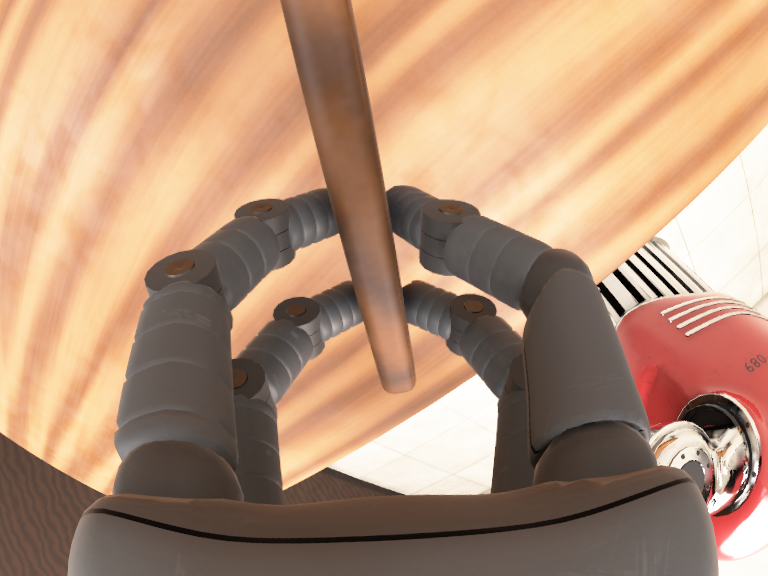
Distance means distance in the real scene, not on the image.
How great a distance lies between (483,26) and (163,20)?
0.16 meters

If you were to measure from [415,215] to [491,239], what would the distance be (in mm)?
25

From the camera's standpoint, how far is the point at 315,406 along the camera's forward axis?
30.7cm

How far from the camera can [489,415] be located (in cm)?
168.3

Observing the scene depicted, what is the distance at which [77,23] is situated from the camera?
12.8 cm

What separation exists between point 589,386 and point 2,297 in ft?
1.31

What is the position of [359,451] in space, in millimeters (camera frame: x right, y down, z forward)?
(-120, 798, 1792)

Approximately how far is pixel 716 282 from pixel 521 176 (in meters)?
1.81

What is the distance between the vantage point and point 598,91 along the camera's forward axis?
0.17m

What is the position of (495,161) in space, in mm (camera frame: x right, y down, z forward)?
(60, -68, 197)

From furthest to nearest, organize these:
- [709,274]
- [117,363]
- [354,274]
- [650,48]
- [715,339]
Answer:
[709,274] → [715,339] → [117,363] → [650,48] → [354,274]

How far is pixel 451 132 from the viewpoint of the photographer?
0.19 meters

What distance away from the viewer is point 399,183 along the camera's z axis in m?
0.20

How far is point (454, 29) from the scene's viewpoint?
0.16 metres

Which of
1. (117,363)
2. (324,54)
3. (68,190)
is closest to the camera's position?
(324,54)

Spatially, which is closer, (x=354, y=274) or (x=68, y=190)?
(x=354, y=274)

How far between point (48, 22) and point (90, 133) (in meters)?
0.08

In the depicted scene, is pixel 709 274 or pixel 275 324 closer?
pixel 275 324

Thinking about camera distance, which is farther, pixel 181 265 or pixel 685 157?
pixel 685 157

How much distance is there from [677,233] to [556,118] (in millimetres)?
1405

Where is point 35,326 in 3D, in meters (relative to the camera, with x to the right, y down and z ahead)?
(-0.303, 0.033, 0.243)

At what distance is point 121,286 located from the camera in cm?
22.7

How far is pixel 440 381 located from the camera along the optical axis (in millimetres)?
297
